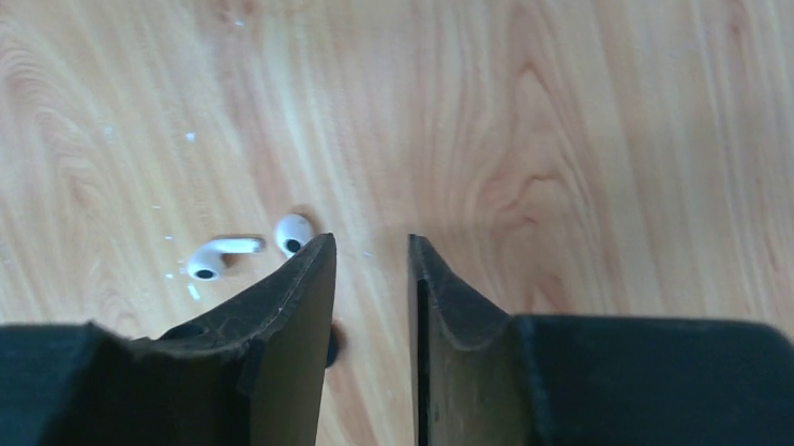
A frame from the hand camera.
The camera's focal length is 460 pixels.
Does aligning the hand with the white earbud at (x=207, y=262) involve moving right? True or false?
False.
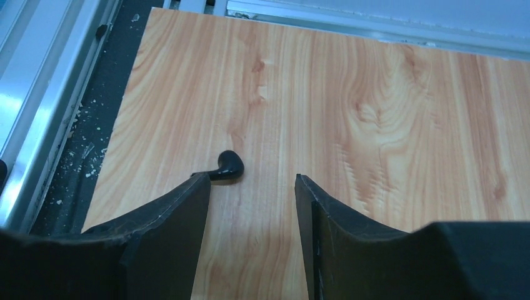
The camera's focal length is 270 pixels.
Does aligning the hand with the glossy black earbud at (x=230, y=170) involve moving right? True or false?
False.
